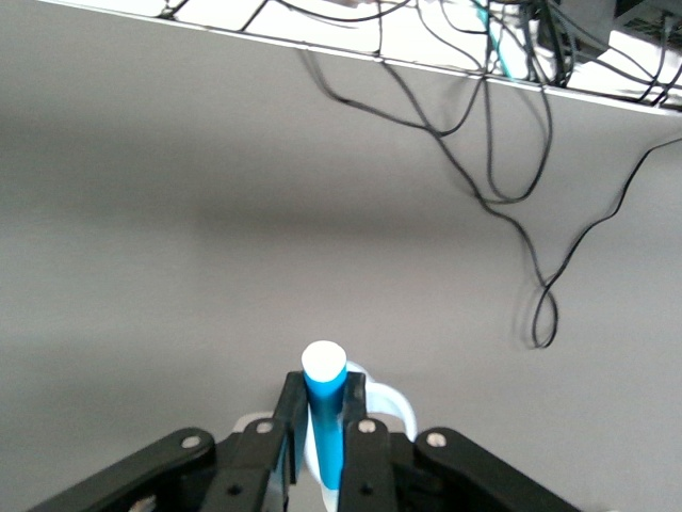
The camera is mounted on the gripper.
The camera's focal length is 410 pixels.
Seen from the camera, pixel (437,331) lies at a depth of 46.0 cm.
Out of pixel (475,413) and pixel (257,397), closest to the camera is pixel (257,397).
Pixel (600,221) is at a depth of 52.7 cm.
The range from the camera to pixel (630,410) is 53.8 cm.
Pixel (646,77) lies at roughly 56.0 cm from the camera.
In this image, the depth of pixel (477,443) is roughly 47.2 cm.
